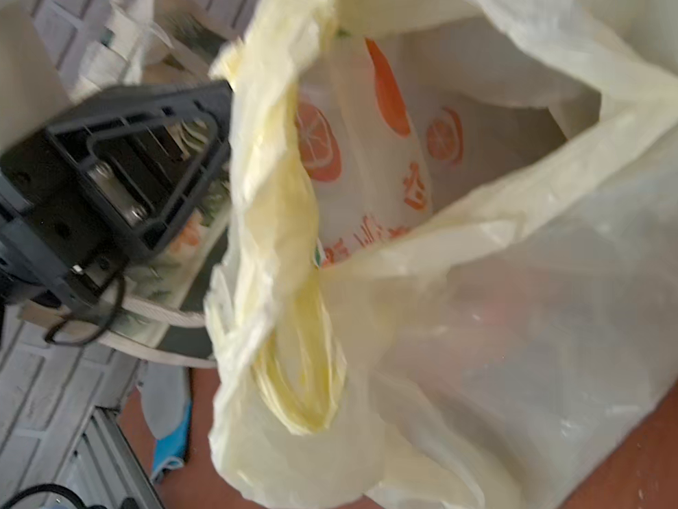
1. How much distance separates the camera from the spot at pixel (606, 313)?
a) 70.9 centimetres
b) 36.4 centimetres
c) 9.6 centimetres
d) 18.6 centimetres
d
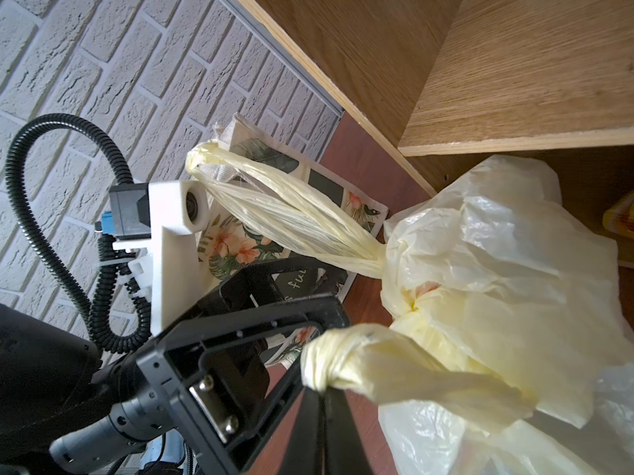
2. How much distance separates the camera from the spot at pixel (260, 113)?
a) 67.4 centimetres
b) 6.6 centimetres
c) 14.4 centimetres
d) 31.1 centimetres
a
